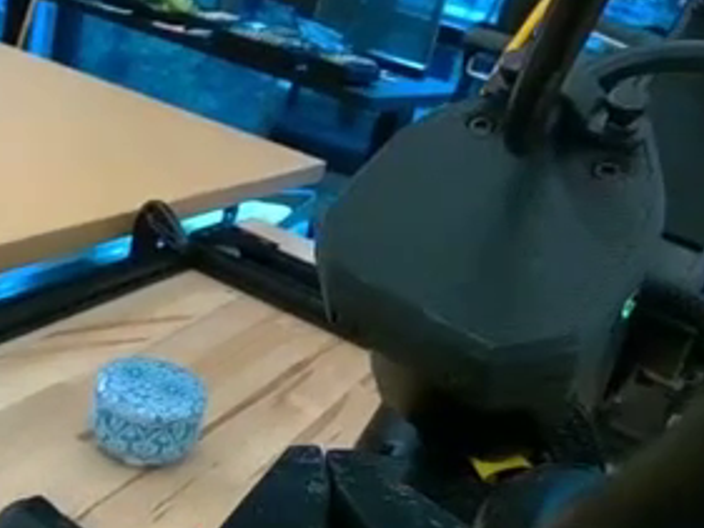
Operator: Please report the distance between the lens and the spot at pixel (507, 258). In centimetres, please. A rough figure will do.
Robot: Close to 17 centimetres.
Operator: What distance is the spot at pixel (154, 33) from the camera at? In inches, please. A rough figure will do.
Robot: Maybe 85 inches.
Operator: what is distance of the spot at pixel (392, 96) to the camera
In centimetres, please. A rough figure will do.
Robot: The depth is 213 centimetres.
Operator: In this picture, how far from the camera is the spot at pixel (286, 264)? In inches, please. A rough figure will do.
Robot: 28 inches from the camera.
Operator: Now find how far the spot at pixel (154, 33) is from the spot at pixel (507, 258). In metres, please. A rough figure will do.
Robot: They're about 2.15 metres apart.
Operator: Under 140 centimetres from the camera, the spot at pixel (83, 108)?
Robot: Yes.
